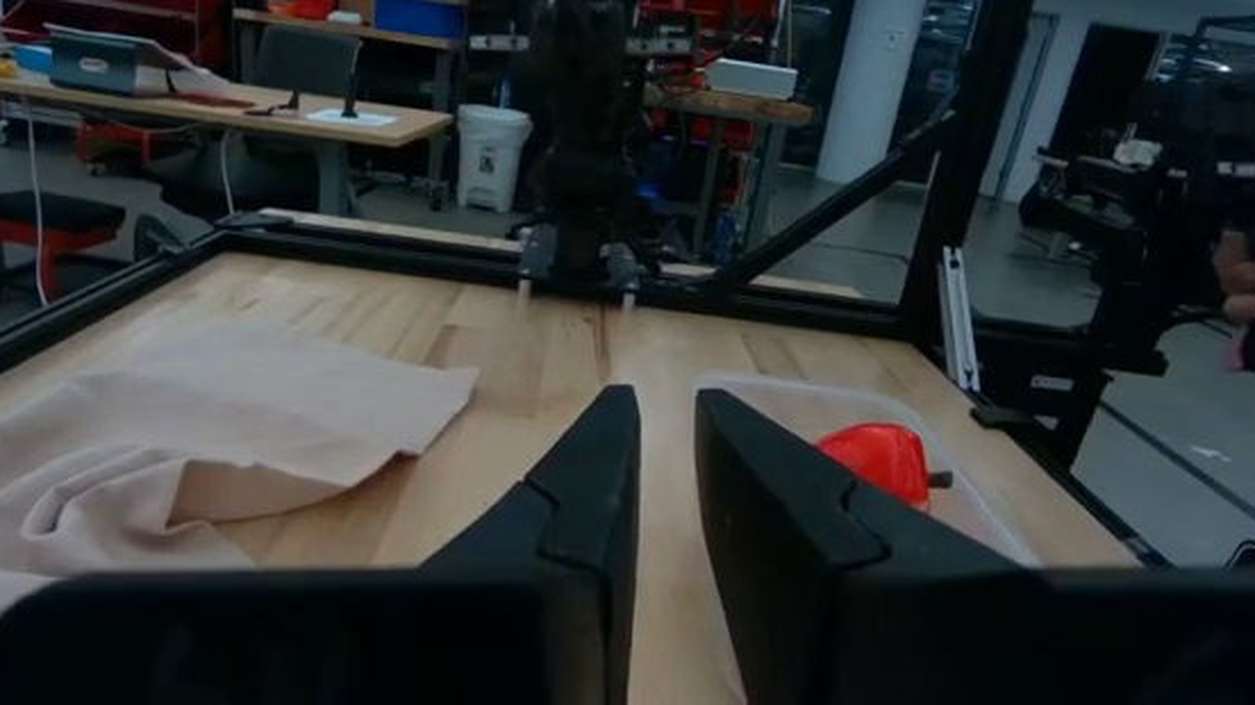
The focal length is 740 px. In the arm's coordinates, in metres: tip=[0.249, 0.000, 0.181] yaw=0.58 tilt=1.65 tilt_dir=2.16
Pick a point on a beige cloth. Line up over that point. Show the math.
Beige cloth: pixel (214, 433)
Where the gripper would land: below the image
Gap right in the image ≈ -0.203 m
Gap up in the image ≈ 0.279 m
Image right, in the arm's axes = (cos(yaw), sin(yaw)) = (cos(0.58), sin(0.58)) = (0.836, 0.548)
Image up, in the arm's axes = (-sin(yaw), cos(yaw)) = (-0.548, 0.836)
Move = gap right * image right + gap up * image up = -0.203 * (0.836, 0.548) + 0.279 * (-0.548, 0.836) = (-0.323, 0.122) m
Target = tip + move = (0.249, 0.000) + (-0.323, 0.122) = (-0.074, 0.122) m
Distance to move = sqrt((-0.323)^2 + 0.122^2) = 0.345 m
Lined up before the move (within 0.02 m)? 0.345 >= 0.02, so no
